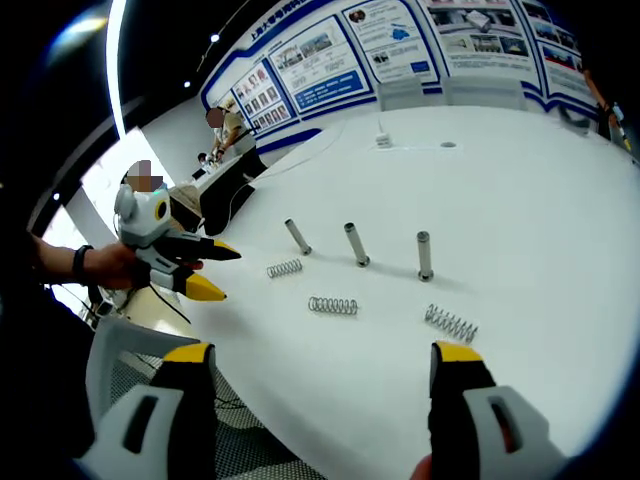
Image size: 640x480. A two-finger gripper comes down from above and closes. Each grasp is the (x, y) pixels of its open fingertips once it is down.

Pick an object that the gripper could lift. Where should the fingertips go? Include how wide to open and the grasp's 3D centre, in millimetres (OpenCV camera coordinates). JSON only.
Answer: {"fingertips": [[416, 249], [434, 267]], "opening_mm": 29, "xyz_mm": [97, 10, 186]}

